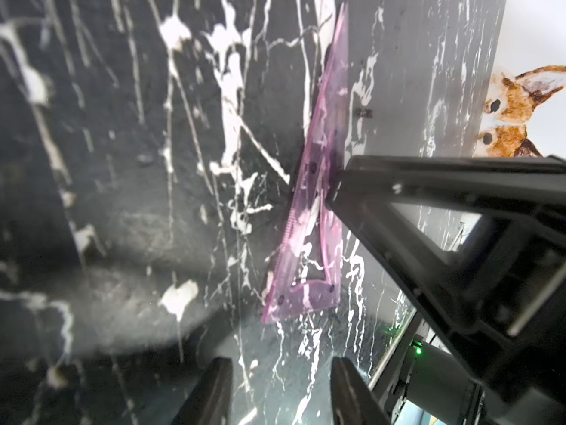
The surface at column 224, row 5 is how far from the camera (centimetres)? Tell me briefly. 7.0 centimeters from the camera.
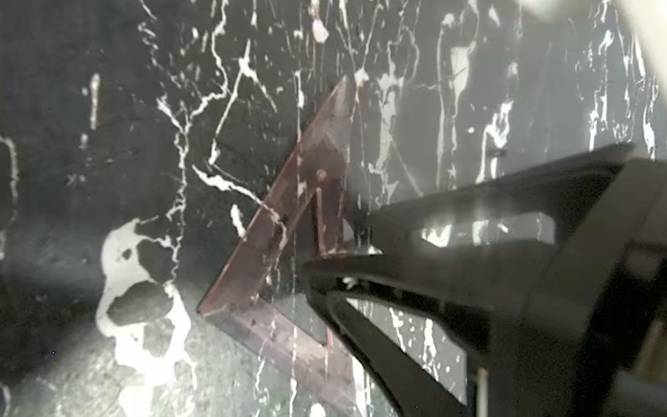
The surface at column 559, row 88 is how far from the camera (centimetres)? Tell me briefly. 27.3 centimeters from the camera.
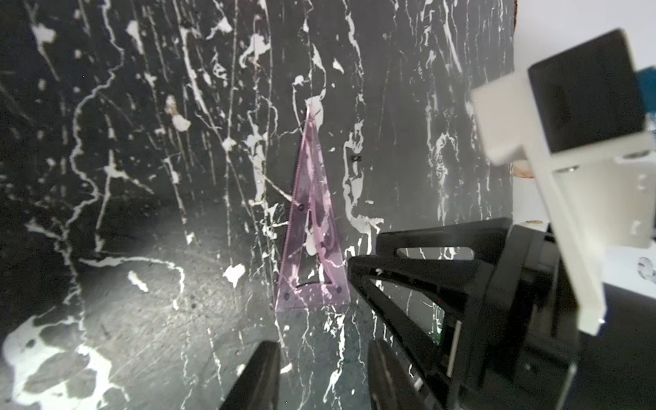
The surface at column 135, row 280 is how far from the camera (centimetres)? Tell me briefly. 12.2 centimeters from the camera.
